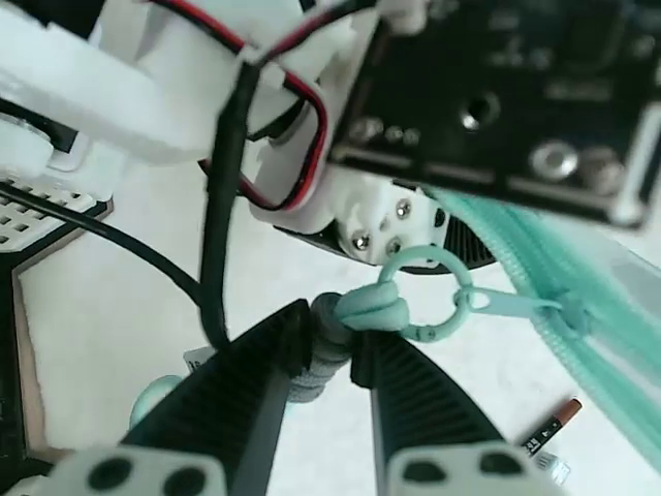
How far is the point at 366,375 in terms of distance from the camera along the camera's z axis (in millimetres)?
119

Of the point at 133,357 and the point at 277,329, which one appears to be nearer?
the point at 277,329

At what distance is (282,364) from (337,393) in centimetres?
20.6

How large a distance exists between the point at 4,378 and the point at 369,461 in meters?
0.221

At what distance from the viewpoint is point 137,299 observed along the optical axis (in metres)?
0.274

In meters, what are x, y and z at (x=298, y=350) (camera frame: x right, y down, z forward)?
(-0.011, 0.027, 0.122)

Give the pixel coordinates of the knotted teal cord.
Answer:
[362, 307]

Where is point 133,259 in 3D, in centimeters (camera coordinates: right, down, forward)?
(-12.3, 0.7, 27.6)

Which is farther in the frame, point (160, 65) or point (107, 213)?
point (107, 213)

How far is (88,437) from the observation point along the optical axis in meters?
0.263

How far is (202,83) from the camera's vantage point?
9.4 cm

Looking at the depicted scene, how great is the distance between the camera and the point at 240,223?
0.293 metres

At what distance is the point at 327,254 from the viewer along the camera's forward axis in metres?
0.309

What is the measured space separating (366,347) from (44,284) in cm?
22.5

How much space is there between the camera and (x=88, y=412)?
0.866 feet

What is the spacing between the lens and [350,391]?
310mm

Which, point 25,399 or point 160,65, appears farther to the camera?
point 25,399

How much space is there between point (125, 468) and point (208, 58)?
0.075 m
